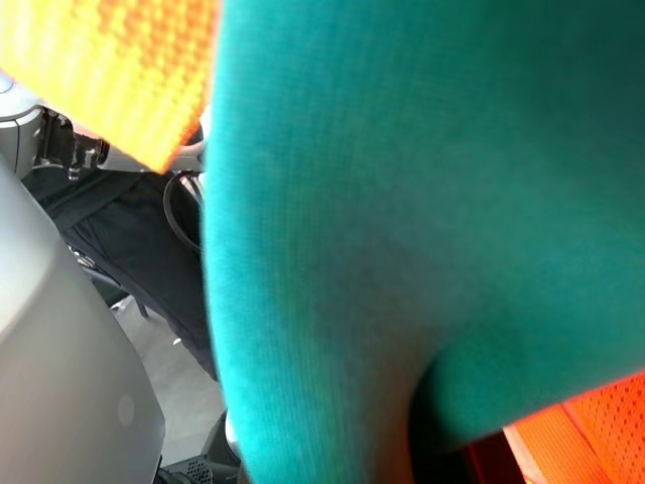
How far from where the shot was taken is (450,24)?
0.044 metres

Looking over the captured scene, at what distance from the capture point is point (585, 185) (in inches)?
2.03

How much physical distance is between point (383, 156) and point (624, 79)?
1.21 inches

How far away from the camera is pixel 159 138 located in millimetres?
70

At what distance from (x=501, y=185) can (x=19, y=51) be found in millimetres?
80

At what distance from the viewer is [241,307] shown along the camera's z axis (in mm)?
50

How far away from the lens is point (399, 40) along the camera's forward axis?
0.144ft

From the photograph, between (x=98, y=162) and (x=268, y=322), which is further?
(x=98, y=162)

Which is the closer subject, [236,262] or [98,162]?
[236,262]

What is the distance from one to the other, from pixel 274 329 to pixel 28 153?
0.924 feet

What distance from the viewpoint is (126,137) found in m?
0.070

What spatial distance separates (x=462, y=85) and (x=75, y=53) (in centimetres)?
6.0

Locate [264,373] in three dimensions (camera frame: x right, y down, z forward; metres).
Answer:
(-0.007, 0.017, 0.051)

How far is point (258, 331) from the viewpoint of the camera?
5.0cm

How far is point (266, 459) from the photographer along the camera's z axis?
54 millimetres

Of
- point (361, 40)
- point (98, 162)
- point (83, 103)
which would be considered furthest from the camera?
point (98, 162)

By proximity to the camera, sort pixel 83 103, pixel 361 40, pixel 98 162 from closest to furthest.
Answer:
1. pixel 361 40
2. pixel 83 103
3. pixel 98 162

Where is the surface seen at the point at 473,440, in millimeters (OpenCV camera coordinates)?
(25, 31, 62)

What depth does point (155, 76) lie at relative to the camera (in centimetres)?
6.4

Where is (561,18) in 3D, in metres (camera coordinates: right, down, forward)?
(0.028, -0.026, 0.045)

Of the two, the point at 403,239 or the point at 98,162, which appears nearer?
the point at 403,239

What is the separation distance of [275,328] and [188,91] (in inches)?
1.66
